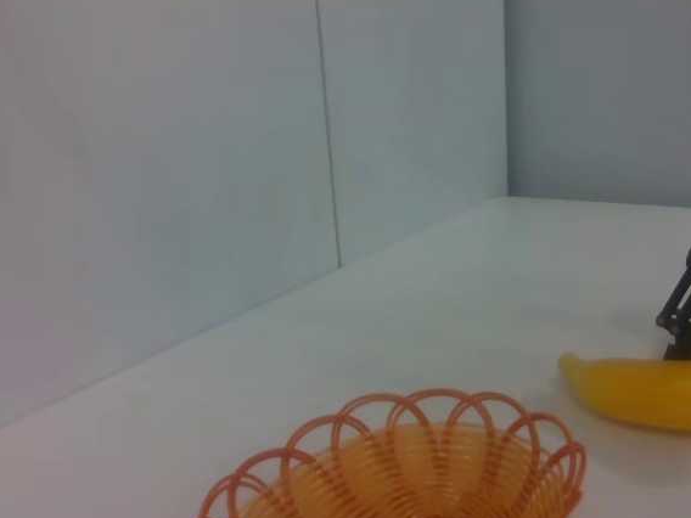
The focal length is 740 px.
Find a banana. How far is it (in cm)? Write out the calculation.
Position in the image: (649, 393)
Endpoints: (625, 421), (629, 359)
Apparent size = sqrt((629 - 625)**2 + (421 - 359)**2) = 62 px
Actual size ~ 3.5 cm
Distance from the camera = focal length * actual size / apparent size = 740 * 3.5 / 62 = 41.8 cm
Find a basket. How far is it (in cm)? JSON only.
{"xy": [419, 476], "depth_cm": 34.5}
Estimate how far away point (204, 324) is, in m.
0.592
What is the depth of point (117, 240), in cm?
51.7
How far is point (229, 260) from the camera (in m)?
0.603
